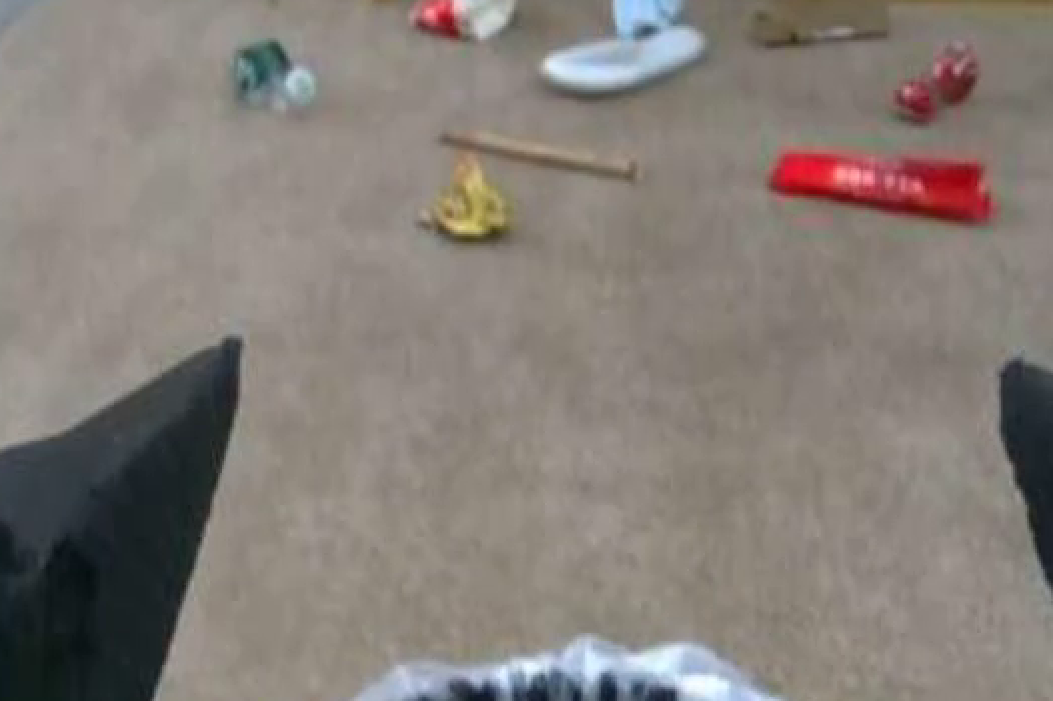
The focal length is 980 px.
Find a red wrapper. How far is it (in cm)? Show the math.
Pixel: (908, 186)
Opposite edges: (775, 167), (990, 194)
Size in the image = sqrt((990 - 775)^2 + (194 - 167)^2) = 217 px
Real size: about 22.7 cm
Depth = focal length * real size / size in the image = 980 * 22.7 / 217 = 102.5 cm
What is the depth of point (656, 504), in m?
0.764
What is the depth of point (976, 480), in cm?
78.0
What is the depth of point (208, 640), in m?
0.679
